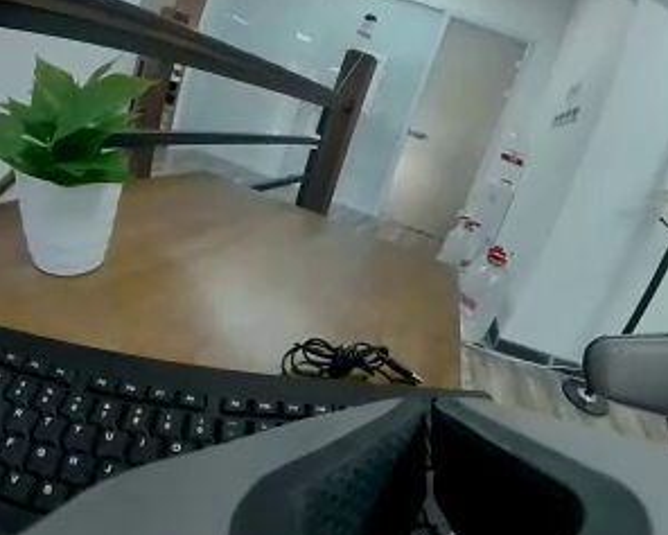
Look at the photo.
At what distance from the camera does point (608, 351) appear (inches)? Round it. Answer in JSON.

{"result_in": 4}

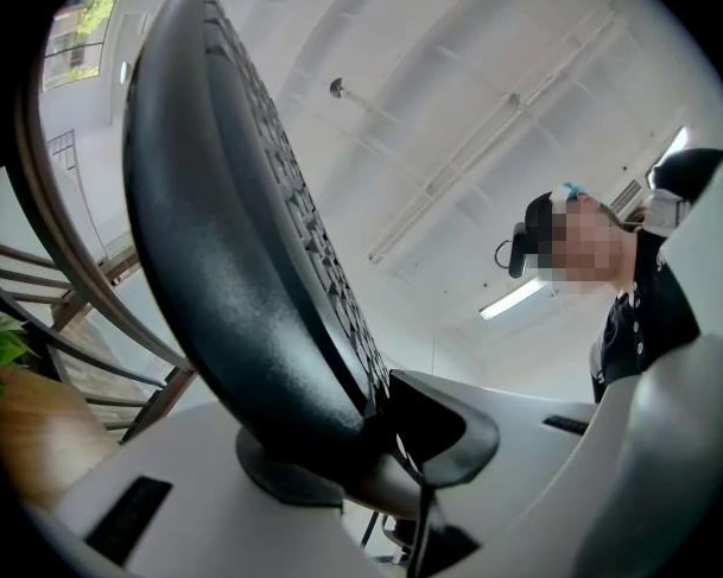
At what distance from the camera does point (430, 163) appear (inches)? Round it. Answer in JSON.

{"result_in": 73}

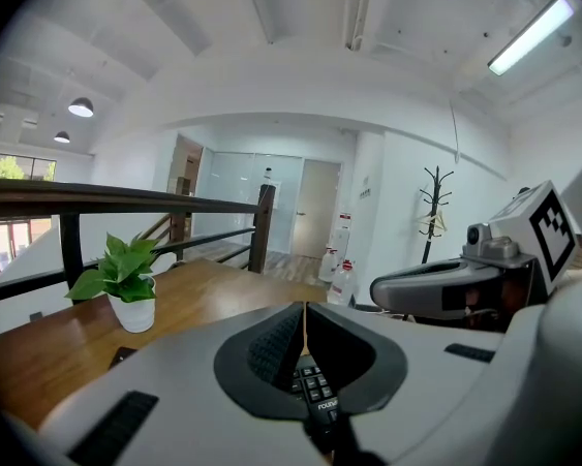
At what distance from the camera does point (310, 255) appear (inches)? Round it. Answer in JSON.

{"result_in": 159}

